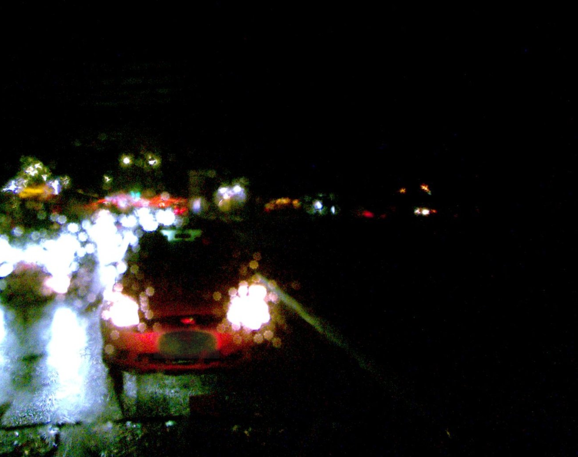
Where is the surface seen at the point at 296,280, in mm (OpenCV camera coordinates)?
(85, 1043, 8475)

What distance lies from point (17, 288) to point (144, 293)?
5.10m

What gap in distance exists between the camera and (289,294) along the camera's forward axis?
23.7 ft

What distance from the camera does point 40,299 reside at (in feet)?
23.3

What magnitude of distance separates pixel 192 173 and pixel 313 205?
29.2 m

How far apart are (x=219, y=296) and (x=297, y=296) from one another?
330 centimetres

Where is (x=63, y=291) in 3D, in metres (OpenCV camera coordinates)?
(-4.58, 1.31, 7.47)

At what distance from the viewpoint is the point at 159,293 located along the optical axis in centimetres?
371

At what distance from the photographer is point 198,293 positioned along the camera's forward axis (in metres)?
3.89

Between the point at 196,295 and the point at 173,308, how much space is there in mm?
357

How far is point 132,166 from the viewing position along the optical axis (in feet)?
242

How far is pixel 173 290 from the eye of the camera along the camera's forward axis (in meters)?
3.81

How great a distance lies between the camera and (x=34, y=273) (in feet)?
23.3

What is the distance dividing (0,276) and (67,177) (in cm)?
6920

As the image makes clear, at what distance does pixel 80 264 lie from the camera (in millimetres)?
8357

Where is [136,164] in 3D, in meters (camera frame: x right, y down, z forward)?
(-29.78, -12.57, 74.34)

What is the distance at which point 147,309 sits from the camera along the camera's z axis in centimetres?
352
